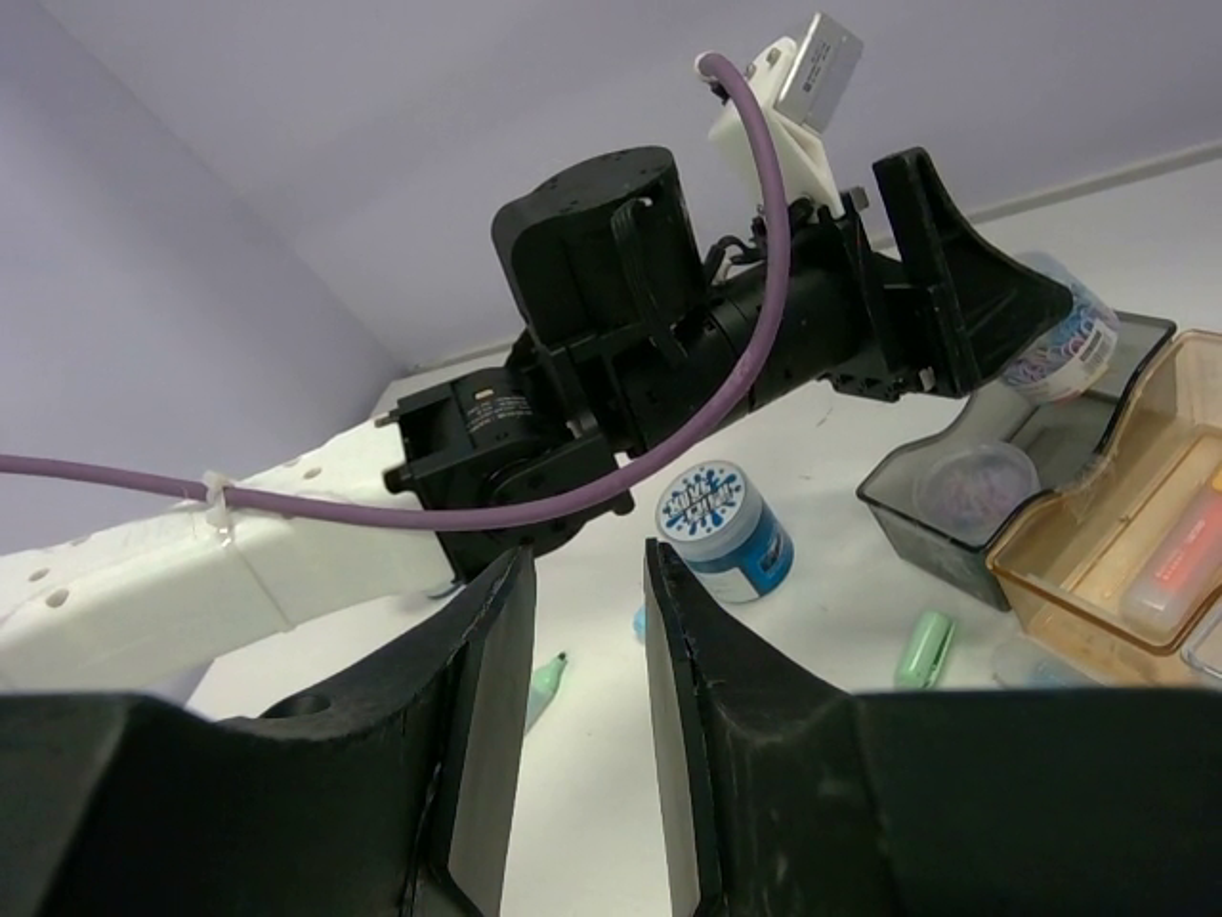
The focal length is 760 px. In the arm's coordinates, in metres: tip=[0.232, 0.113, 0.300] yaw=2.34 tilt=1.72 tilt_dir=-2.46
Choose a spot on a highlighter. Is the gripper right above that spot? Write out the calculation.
Highlighter: pixel (1180, 568)
Where the gripper would land: below the image
Offset right in the image ≈ 0.145 m
Offset up in the image ≈ 0.123 m
Image right, in the arm's axes = (cos(yaw), sin(yaw)) = (cos(2.34), sin(2.34)) = (-0.696, 0.718)
Image up, in the arm's axes = (-sin(yaw), cos(yaw)) = (-0.718, -0.696)
Move = offset right · image right + offset up · image up = 0.145 · (-0.696, 0.718) + 0.123 · (-0.718, -0.696) = (-0.189, 0.019) m
Goal = tip + move = (0.232, 0.113) + (-0.189, 0.019) = (0.043, 0.132) m
Distance to move = √((-0.189)² + 0.019²) = 0.190 m
Lined up (within 0.02 m)? 0.190 ≥ 0.02, so no
